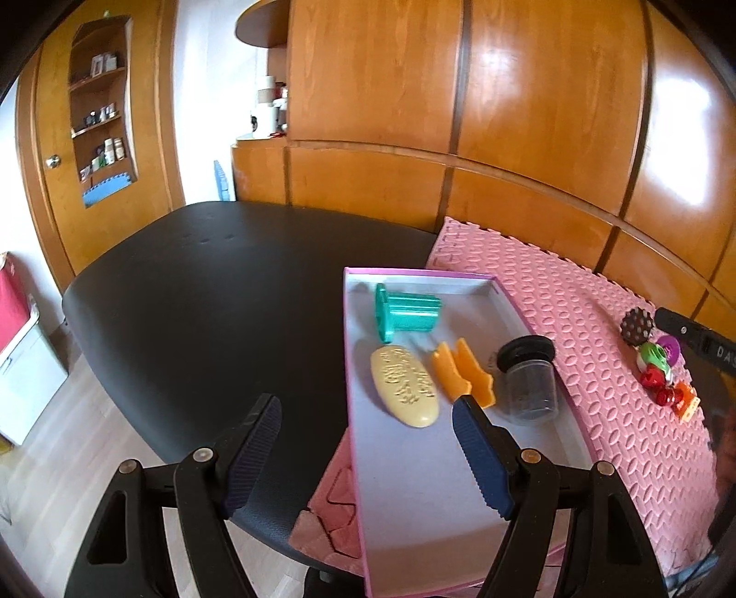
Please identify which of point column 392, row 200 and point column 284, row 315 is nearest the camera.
Point column 284, row 315
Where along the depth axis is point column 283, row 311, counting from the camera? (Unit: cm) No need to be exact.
34 centimetres
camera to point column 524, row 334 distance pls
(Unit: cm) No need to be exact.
27 centimetres
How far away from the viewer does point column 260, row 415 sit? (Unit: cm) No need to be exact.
9 centimetres
